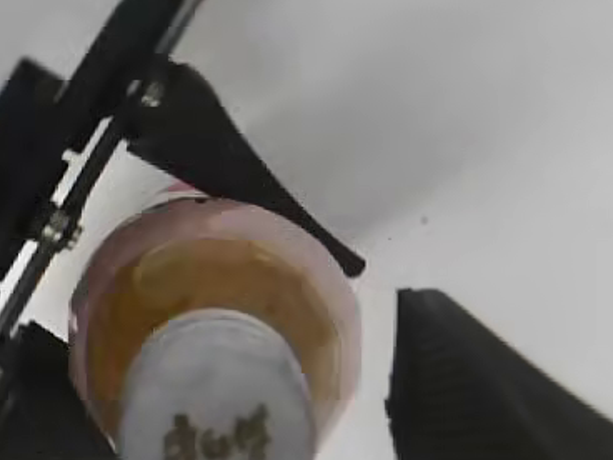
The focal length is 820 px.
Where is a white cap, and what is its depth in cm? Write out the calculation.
Pixel: (219, 430)
Edges: (120, 423), (313, 423)
Size in the image = 313 − 120 = 193 px
Physical size ≈ 2.7 cm
Distance from the camera = focal length × physical size / size in the image = 820 × 2.7 / 193 = 11.5 cm
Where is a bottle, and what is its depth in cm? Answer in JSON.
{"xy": [215, 329], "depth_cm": 11.7}
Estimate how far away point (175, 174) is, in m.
0.188
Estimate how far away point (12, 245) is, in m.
0.165
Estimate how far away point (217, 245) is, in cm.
15.5
